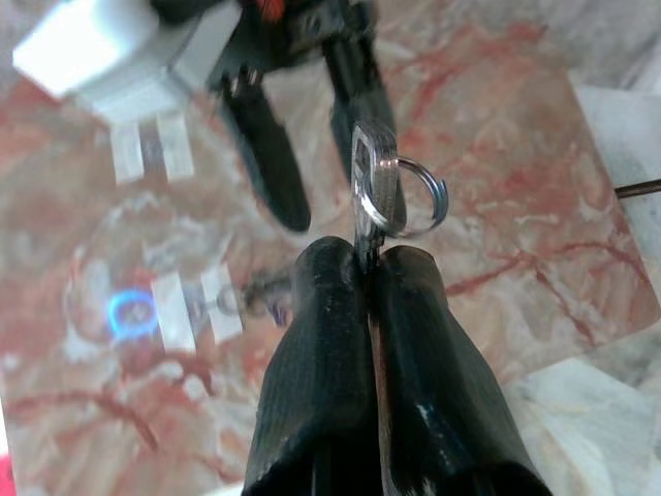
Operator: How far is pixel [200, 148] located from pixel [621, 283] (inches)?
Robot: 25.3 in
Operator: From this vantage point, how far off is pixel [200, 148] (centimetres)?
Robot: 54.6 cm
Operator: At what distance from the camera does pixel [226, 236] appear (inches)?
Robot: 20.8 in
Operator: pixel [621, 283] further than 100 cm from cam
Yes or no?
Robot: no
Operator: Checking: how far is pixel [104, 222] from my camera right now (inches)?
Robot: 19.9 in
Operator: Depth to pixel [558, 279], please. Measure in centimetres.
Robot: 61.3 cm
